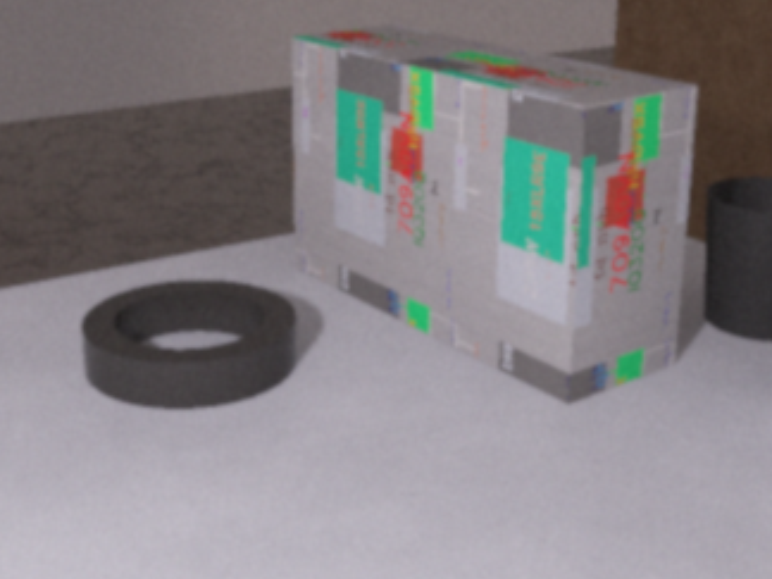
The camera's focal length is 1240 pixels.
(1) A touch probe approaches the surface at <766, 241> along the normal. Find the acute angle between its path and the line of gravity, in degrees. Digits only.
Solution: 86
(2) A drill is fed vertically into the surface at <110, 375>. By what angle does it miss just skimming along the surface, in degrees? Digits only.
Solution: 0
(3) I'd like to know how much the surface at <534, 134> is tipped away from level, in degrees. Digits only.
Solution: 90
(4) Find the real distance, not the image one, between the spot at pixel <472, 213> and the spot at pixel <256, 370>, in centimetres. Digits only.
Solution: 13.2
